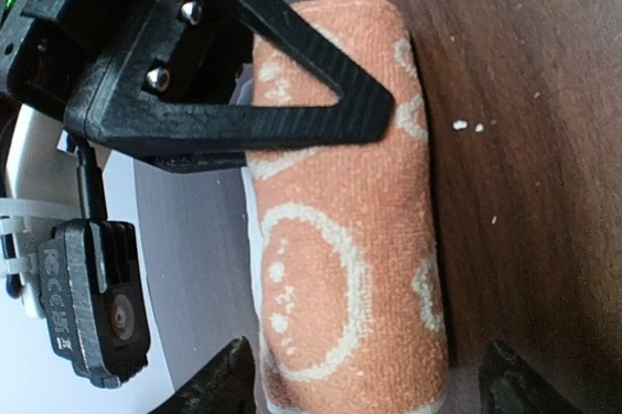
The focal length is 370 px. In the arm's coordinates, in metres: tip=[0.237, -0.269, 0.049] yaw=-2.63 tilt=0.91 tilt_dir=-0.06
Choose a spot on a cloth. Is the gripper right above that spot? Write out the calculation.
Cloth: at (346, 291)
Going straight down, the gripper lands at: (366, 363)
Gap right in the picture ≈ 0.000 m
Gap up in the picture ≈ 0.022 m
Picture right, in the arm's axes = (cos(yaw), sin(yaw)) = (cos(-2.63), sin(-2.63)) = (-0.872, -0.490)
Picture up, in the arm's axes = (-sin(yaw), cos(yaw)) = (0.490, -0.872)
Move = gap right × picture right + gap up × picture up = 0.000 × (-0.872, -0.490) + 0.022 × (0.490, -0.872) = (0.011, -0.019) m
New position = tip + move = (0.237, -0.269) + (0.011, -0.019) = (0.248, -0.288) m
Distance to move = √(0.011² + (-0.019)²) = 0.022 m
Lined up (within 0.02 m)? 0.022 ≥ 0.02, so no
